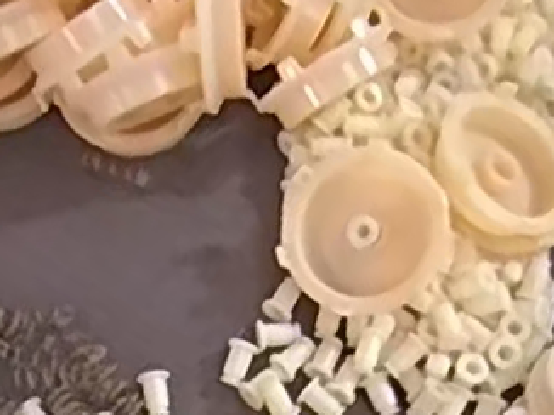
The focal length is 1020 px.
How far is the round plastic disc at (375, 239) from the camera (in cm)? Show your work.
Edges: (280, 231), (453, 233)
Actual size ~ 6.2 cm
Size in pixels = sqrt((453 - 280)**2 + (233 - 231)**2) = 173 px
Depth = focal length * actual size / size in pixels = 1020 * 6.2 / 173 = 36.6 cm
